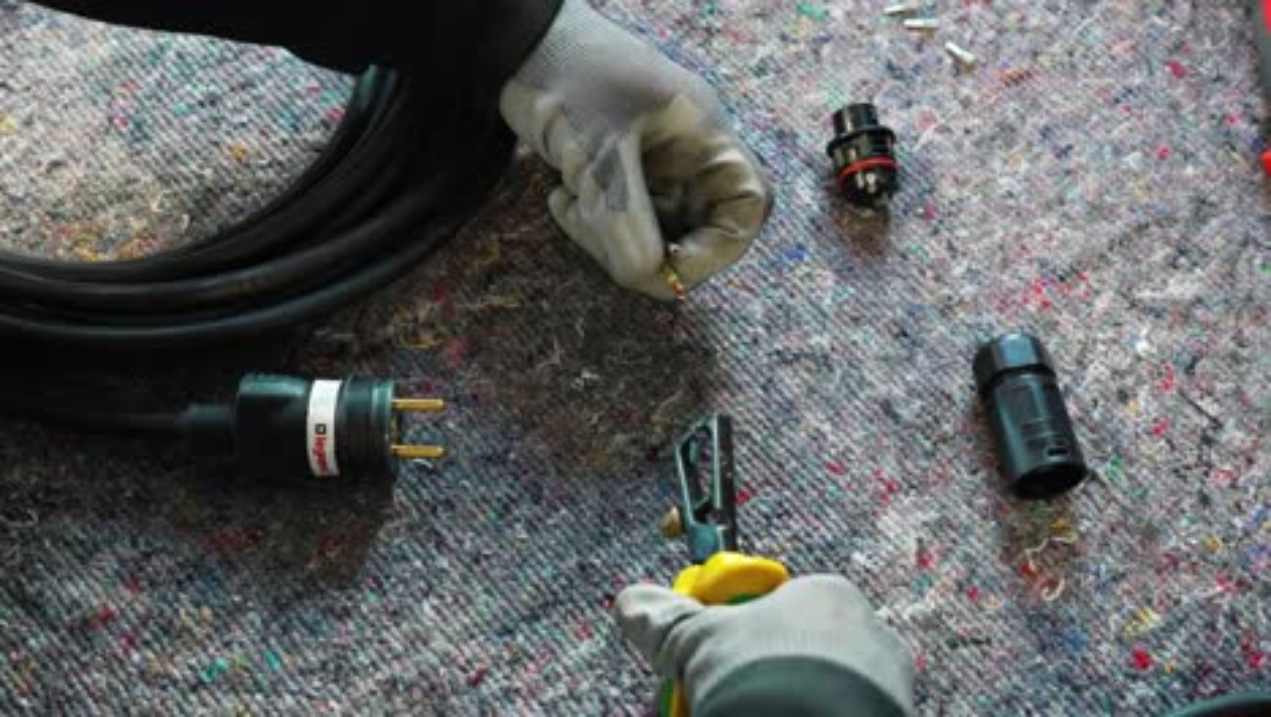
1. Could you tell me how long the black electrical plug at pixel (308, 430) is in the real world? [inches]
Approx. 3.9 in.
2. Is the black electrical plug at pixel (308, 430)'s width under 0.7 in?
Nope.
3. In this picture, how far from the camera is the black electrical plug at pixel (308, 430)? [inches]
Approx. 31.0 in.
